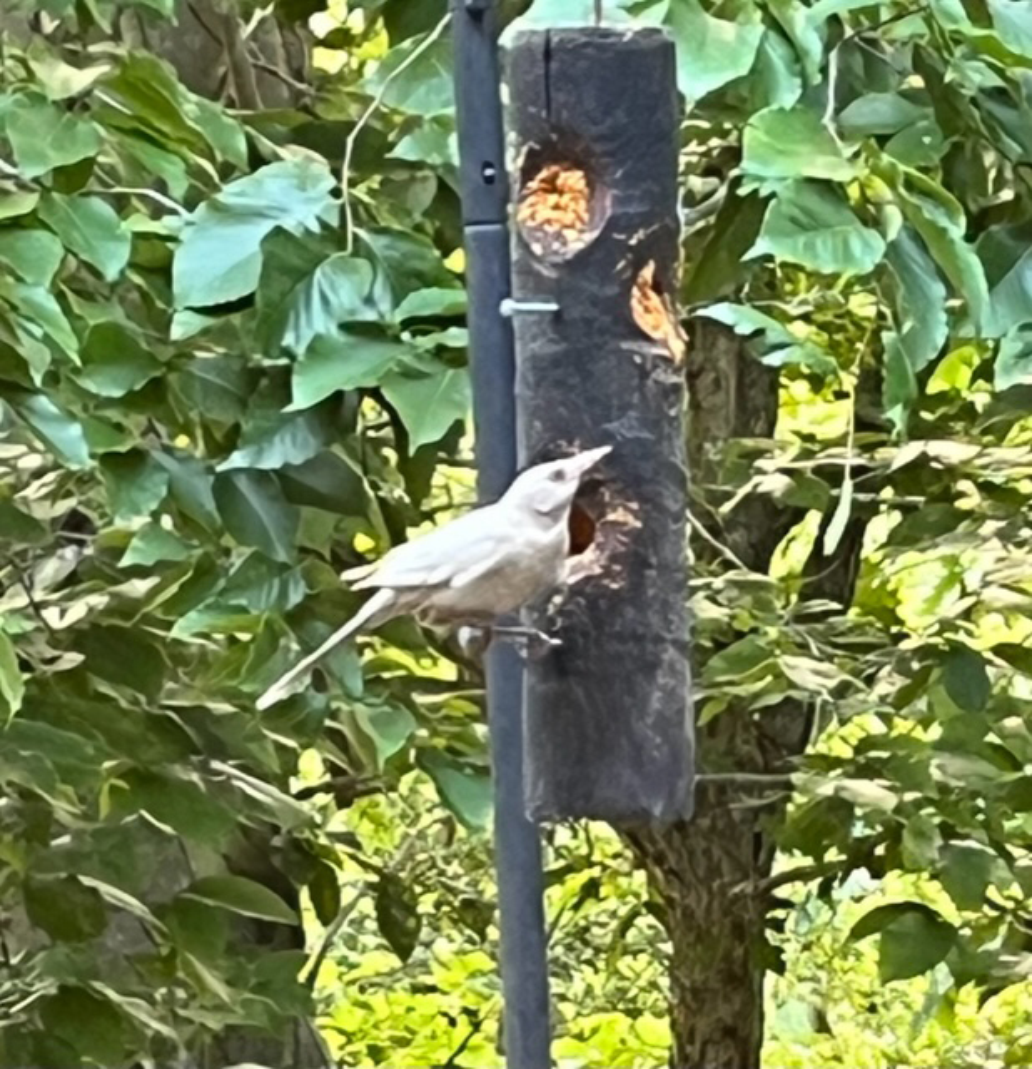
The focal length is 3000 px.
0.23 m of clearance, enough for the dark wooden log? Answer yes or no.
yes
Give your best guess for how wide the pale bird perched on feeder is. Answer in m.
0.07
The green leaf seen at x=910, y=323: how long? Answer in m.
0.10
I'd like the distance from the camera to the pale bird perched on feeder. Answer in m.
1.52
